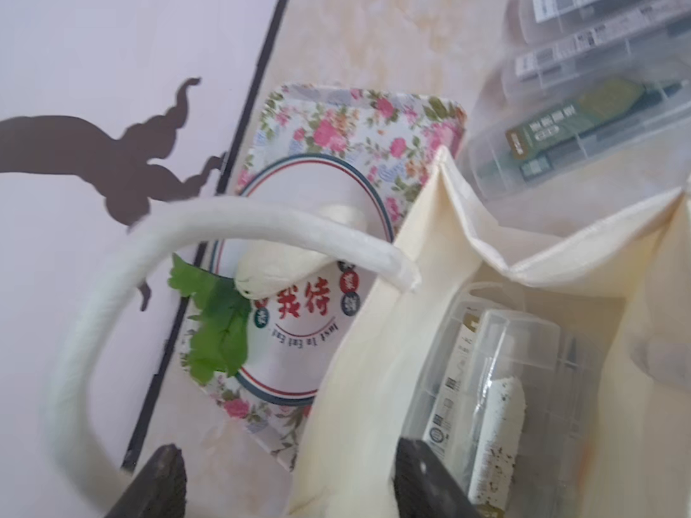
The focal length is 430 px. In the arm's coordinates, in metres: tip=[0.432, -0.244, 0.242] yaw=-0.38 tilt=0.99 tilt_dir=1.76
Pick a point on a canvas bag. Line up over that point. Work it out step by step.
Canvas bag: at (653, 438)
Spot straight below the gripper: (497, 418)
Offset right in the picture ≈ 0.064 m
Offset up in the picture ≈ 0.000 m
Picture right, in the arm's axes = (cos(yaw), sin(yaw)) = (cos(-0.38), sin(-0.38)) = (0.929, -0.371)
Picture up, in the arm's axes = (-sin(yaw), cos(yaw)) = (0.371, 0.929)
Move = offset right * picture right + offset up * picture up = 0.064 * (0.929, -0.371) + 0.000 * (0.371, 0.929) = (0.059, -0.024) m
New position = tip + move = (0.432, -0.244) + (0.059, -0.024) = (0.491, -0.268) m
Length of the move = sqrt(0.059^2 + (-0.024)^2) = 0.064 m
Lined up before the move (within 0.02 m)? 0.064 >= 0.02, so no
